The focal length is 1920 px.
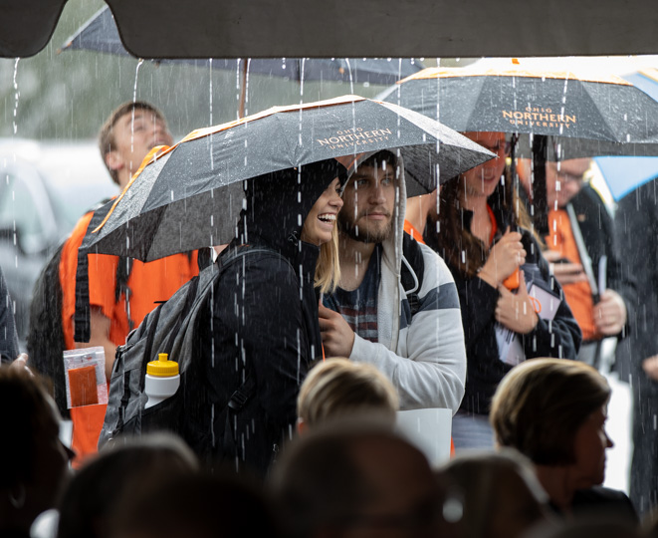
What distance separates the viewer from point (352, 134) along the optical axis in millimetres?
7145

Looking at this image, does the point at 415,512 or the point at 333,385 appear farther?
the point at 333,385

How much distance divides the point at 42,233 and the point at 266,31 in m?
12.3

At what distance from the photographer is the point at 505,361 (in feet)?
29.7

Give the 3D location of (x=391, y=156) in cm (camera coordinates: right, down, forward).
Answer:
(26, -47, 812)

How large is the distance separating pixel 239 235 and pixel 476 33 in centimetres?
207

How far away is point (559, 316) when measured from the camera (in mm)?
9398

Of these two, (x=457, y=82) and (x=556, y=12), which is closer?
(x=556, y=12)

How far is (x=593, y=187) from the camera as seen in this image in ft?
40.6

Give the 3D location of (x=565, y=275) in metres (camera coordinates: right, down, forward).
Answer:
(1.36, 0.04, 11.07)

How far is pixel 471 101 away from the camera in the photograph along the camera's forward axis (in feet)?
29.8

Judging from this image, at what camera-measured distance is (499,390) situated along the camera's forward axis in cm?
524

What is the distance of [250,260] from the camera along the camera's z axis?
6695 millimetres

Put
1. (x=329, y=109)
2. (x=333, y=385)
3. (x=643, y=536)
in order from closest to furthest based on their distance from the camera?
1. (x=643, y=536)
2. (x=333, y=385)
3. (x=329, y=109)

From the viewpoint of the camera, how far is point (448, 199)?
9.48 m

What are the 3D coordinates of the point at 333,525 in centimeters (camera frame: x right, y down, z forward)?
(1, 35, 260)

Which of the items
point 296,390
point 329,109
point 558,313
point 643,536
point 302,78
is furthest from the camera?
point 302,78

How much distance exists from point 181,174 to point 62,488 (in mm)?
3871

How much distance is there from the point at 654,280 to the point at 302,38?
599 cm

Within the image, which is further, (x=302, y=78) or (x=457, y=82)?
(x=302, y=78)

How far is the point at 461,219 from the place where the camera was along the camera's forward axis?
9.45 meters

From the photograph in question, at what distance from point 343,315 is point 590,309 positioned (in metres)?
3.37

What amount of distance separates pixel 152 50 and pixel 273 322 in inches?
59.2
